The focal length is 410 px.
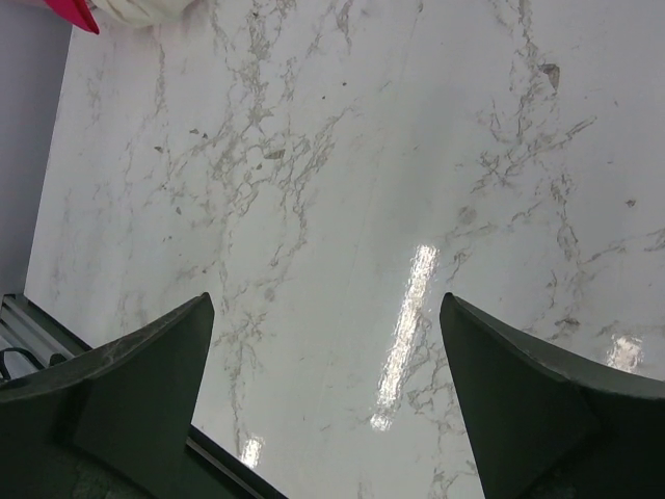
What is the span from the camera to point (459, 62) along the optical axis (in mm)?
302

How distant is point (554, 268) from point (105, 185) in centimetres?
54.8

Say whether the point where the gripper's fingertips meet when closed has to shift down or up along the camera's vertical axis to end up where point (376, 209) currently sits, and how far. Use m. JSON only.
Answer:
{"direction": "up", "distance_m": 0.054}

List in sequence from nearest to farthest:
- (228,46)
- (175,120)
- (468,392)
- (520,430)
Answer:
1. (520,430)
2. (468,392)
3. (228,46)
4. (175,120)

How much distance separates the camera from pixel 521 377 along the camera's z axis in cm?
8.8

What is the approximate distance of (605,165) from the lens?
0.250m

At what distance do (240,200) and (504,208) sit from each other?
0.252 m

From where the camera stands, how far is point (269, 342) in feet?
1.260

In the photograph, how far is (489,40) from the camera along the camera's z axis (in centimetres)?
29.1

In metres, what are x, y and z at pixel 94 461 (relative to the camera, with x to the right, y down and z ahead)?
(-0.044, 0.040, 0.076)

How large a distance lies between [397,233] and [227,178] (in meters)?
0.202

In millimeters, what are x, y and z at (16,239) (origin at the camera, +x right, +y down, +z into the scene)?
(-535, -19, 684)

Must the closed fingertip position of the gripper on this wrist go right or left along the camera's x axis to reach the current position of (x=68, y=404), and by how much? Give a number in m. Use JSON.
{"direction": "left", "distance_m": 0.043}

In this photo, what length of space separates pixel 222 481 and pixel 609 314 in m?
0.377

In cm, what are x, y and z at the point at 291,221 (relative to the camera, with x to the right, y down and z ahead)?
(-3.6, -2.7, 37.8)

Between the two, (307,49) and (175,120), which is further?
(175,120)

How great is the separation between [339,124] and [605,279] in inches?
9.16

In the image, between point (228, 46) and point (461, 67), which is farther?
point (228, 46)

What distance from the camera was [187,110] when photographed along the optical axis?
0.467m

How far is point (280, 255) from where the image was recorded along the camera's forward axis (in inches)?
15.06

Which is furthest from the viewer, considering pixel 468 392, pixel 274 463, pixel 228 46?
pixel 228 46

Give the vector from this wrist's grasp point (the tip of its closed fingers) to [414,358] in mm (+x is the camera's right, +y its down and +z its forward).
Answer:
(65, 61, 159)

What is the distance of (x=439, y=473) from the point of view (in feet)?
0.964

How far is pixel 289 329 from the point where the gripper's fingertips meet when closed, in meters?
0.232

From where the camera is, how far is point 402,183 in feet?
1.053

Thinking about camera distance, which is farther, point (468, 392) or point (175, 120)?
point (175, 120)

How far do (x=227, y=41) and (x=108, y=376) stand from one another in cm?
44.3
